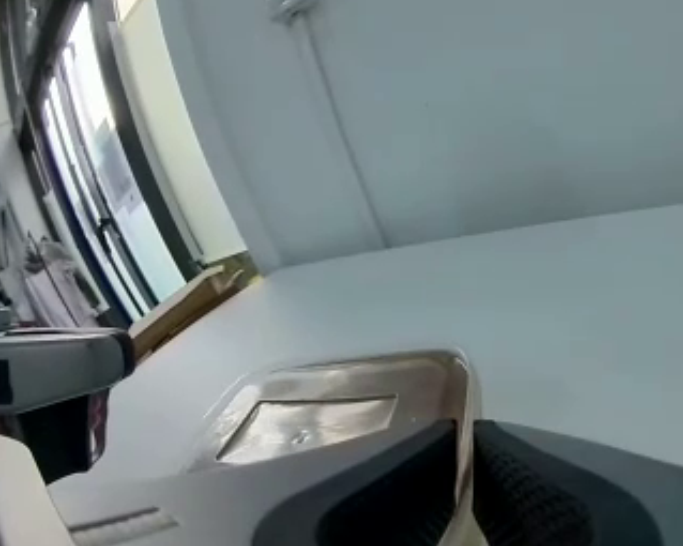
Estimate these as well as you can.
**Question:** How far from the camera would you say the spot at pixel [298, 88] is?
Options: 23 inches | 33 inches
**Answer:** 23 inches

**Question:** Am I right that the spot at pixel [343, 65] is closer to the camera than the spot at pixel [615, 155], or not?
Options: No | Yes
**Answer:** No

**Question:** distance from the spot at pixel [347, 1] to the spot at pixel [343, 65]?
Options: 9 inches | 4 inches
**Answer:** 4 inches

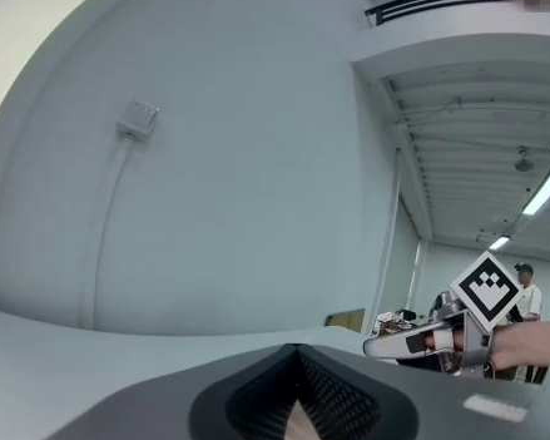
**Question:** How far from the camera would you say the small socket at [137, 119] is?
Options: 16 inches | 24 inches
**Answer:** 16 inches

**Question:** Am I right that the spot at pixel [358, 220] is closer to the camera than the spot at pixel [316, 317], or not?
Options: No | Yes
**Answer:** No

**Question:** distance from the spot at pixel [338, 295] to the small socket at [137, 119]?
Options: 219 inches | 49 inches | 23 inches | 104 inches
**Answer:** 49 inches

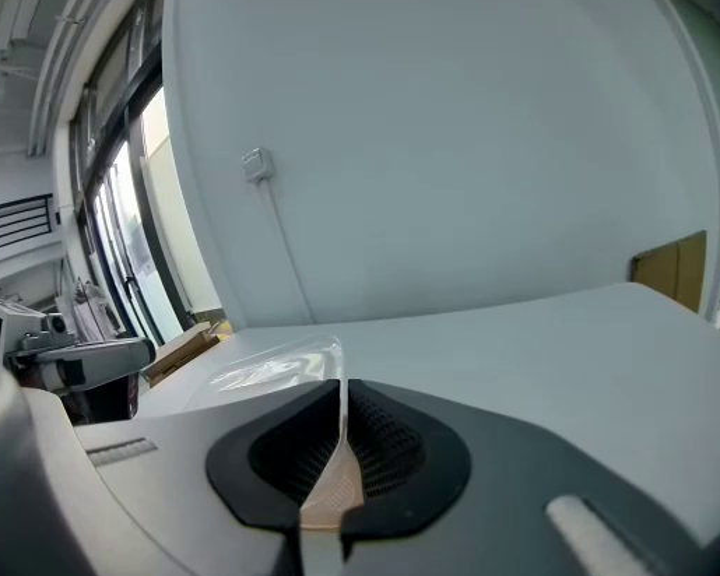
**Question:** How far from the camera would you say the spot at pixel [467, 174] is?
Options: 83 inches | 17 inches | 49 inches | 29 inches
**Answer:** 17 inches

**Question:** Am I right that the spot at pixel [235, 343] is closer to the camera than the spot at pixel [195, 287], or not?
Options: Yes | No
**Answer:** Yes

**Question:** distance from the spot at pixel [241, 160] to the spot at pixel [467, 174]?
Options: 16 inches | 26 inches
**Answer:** 26 inches

